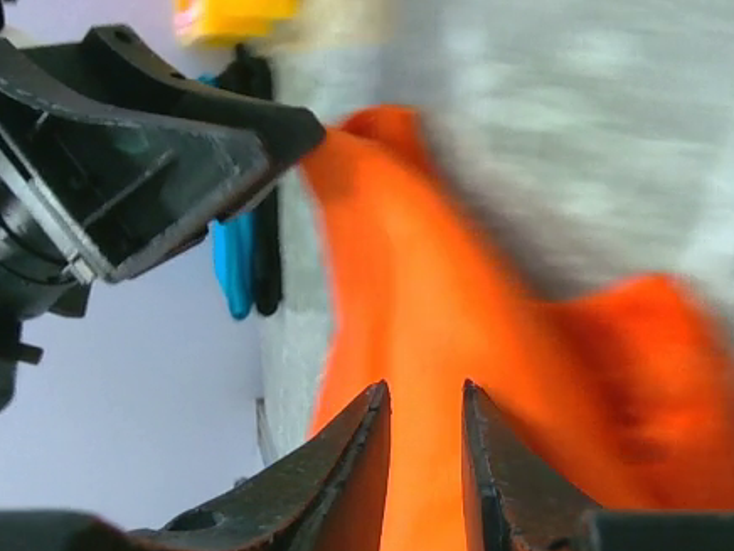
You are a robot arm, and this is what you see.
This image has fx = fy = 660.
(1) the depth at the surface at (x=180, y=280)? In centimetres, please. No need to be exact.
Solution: That's 86 cm.
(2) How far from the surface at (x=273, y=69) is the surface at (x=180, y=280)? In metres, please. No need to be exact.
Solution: About 0.37 m apart.
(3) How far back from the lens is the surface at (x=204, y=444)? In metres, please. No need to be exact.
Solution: The depth is 0.93 m.
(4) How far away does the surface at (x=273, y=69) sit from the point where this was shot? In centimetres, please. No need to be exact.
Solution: 58 cm or so.
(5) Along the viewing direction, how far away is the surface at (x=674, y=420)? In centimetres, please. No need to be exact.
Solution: It's about 12 cm away.
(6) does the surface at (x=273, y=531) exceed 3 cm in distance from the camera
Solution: Yes.
